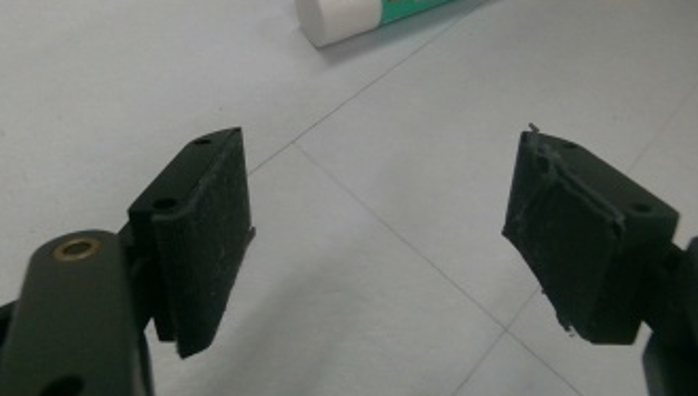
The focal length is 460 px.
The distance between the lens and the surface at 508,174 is 16.2 cm.
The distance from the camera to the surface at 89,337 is 5.9 cm.
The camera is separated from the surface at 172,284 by 7.9 cm.
